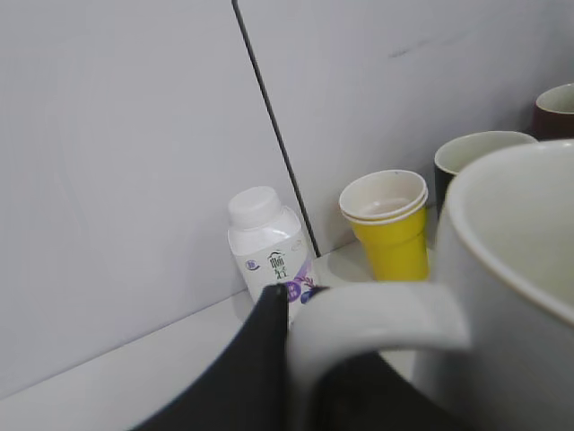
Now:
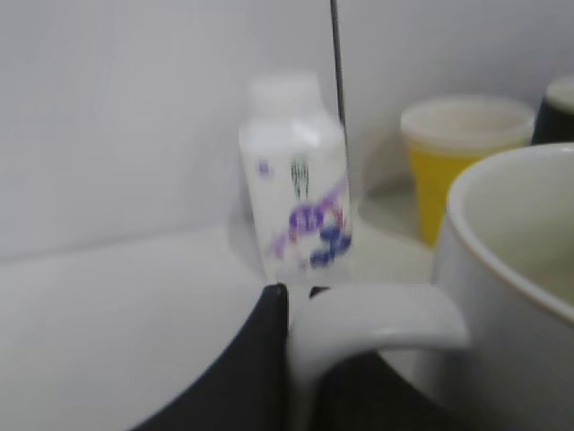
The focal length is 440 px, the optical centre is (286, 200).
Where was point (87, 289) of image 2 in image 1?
[135, 375]
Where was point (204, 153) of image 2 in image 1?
[202, 247]
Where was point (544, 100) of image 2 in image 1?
[435, 165]
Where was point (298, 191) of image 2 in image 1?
[278, 275]
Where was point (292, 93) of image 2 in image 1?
[260, 209]
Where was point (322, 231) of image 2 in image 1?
[301, 296]
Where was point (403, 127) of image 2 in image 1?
[342, 206]
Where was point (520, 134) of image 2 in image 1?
[421, 199]
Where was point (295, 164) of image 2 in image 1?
[272, 258]
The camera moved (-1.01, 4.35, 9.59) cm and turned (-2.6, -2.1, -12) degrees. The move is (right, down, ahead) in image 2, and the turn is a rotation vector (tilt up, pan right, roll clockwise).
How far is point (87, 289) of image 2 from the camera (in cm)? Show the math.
Match in image 1: (135, 375)
Lens distortion: small
Corrected for the turn = (135, 375) rotated by (2.6, 2.1, 12) degrees = (125, 318)
Shift in x = 125 - 87 = 38 px
Pixels from centre = 125 - 286 = -161 px
Depth = (focal length × move right - pixels from centre × move ahead) / shift = (440 × (-1.01) - (-161) × 9.59) / 38 = (-444.4 - (-1543.99)) / 38 = 1099.59 / 38 = 28.9 cm
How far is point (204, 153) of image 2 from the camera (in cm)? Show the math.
Match in image 1: (202, 247)
Lens distortion: small
Corrected for the turn = (202, 247) rotated by (2.6, 2.1, 12) degrees = (213, 210)
Shift in y = 210 - 153 = 57 px
Pixels from centre = 210 - 200 = 10 px
Depth = (focal length × move down - pixels from centre × move ahead) / shift = (440 × 4.35 - 10 × 9.59) / 57 = (1914 - 95.9) / 57 = 1818.1 / 57 = 31.9 cm
